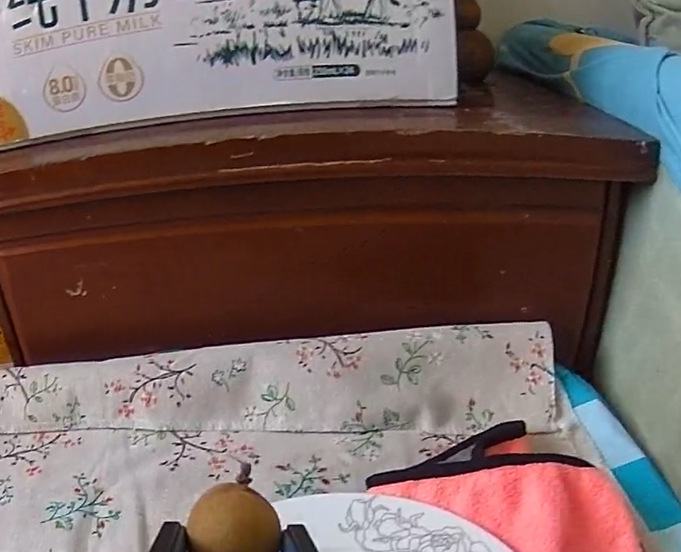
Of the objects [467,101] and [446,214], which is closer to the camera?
[446,214]

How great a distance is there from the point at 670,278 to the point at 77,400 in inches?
15.72

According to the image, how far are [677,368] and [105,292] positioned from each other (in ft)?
1.253

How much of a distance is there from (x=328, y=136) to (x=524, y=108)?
0.541 ft

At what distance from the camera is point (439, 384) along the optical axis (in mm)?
395

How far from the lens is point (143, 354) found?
1.355ft

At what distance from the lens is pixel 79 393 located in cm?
37.2

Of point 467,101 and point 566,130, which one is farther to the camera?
point 467,101

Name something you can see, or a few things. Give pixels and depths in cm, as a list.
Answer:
- plate (410, 540): 26.9 cm
- brown round fruit (234, 533): 12.2 cm

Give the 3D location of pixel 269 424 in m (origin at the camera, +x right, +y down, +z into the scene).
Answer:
(-0.044, 0.094, 0.375)

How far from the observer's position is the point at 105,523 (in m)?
0.292

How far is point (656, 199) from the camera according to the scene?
372 mm

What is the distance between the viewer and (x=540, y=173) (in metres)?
0.366

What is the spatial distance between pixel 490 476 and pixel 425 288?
15.4cm

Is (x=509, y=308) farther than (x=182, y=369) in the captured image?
Yes

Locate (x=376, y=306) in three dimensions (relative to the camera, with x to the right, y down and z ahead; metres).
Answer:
(0.024, 0.021, 0.413)

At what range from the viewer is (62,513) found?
0.971ft

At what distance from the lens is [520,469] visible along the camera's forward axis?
0.943ft
